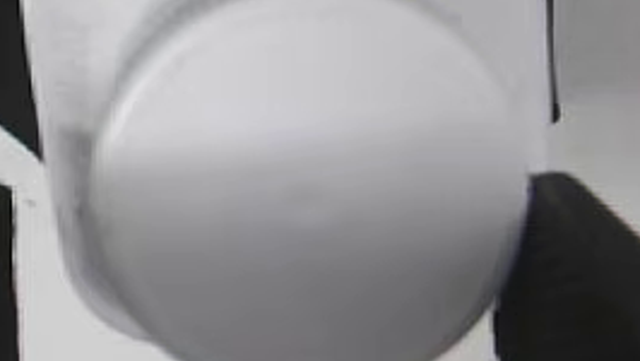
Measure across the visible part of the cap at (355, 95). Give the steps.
True size ≈ 5.5 cm
Edge pixels: (42, 140), (547, 68)
Size in the image = √((547 − 42)² + (140 − 68)²) = 510 px
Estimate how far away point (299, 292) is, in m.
0.10
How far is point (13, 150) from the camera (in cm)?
23.4
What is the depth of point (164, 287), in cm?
10.2
